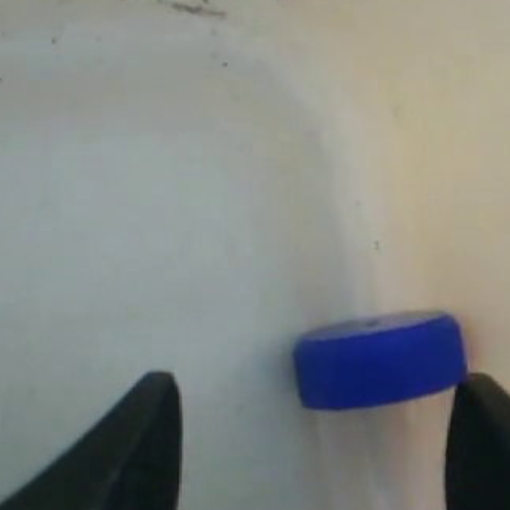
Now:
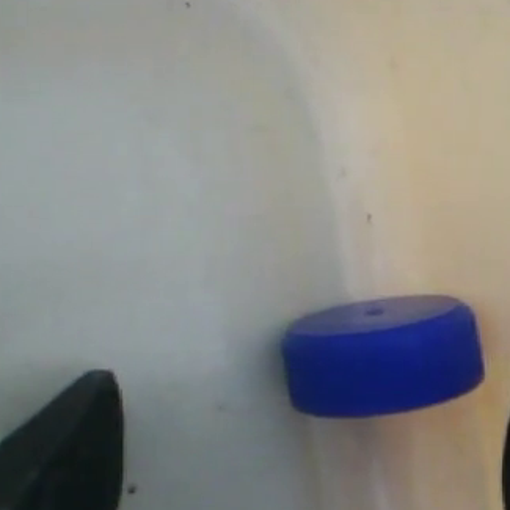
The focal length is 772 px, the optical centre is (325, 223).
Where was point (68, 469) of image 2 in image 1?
on the gripper
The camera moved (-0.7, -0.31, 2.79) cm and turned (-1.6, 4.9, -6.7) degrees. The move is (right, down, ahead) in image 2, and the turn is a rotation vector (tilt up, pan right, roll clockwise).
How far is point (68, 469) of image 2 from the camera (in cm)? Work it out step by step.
Same point in image 1: it moves with the camera, so can't triangulate
Estimated depth ≈ 9.2 cm
